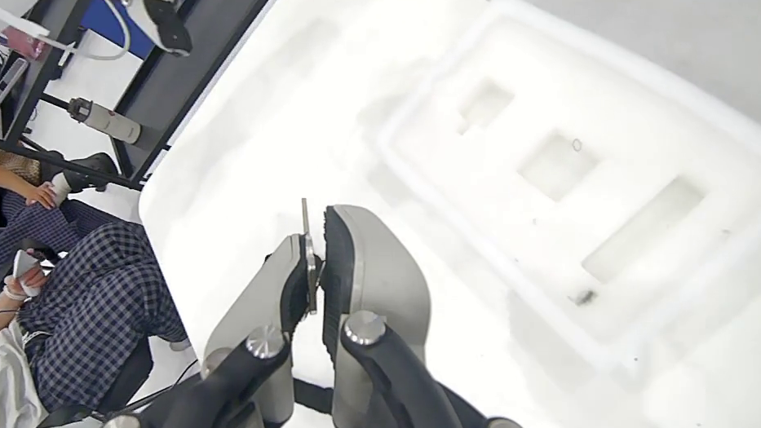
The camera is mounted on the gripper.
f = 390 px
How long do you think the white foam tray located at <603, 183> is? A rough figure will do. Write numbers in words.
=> two hundred ninety-five millimetres
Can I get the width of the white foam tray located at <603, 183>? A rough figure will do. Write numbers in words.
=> two hundred eight millimetres
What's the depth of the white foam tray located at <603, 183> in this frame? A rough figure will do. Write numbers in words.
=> three hundred seven millimetres
